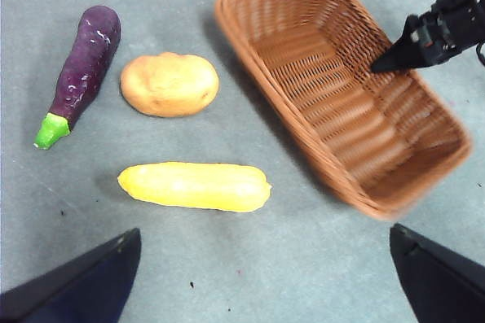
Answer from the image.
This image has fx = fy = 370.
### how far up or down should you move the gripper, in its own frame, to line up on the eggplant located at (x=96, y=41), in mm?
up: 57

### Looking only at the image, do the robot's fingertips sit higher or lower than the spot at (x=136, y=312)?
higher

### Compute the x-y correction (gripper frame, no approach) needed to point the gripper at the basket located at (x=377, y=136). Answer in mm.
right: 136, down: 57

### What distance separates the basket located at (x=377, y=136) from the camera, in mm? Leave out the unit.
456

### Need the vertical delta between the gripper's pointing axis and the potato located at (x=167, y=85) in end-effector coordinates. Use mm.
up: 19

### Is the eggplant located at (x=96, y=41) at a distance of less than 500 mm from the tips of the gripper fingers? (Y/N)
Y

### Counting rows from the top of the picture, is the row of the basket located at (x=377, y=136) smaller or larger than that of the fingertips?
smaller

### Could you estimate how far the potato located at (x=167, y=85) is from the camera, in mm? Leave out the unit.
346

